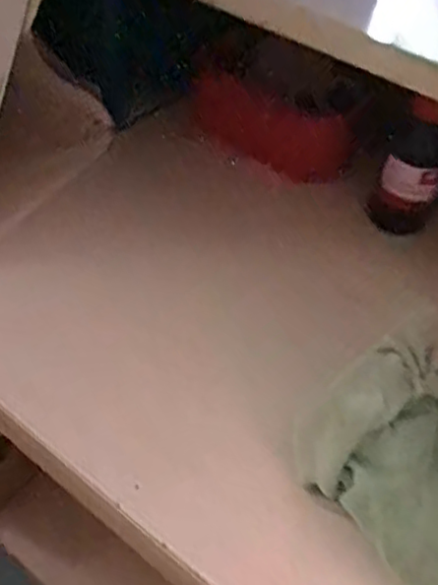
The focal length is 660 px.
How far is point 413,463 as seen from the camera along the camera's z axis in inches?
11.61

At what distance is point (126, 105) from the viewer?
0.479 metres

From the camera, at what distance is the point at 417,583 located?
0.925 ft

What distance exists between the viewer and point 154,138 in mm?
515

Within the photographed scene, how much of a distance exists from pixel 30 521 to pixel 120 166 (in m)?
0.418

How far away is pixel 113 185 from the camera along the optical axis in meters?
0.528

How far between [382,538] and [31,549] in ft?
1.768

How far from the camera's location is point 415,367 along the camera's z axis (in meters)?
0.324

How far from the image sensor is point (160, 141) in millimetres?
517

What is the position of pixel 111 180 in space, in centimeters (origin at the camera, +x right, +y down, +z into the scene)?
(-8.7, -8.9, 52.4)

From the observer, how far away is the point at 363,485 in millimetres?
290

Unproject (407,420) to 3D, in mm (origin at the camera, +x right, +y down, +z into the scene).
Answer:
(86, 59, 306)

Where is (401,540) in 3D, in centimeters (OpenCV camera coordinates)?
(7.7, 10.6, 28.2)

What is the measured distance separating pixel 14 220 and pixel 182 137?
0.477ft

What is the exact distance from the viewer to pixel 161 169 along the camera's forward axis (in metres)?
0.543
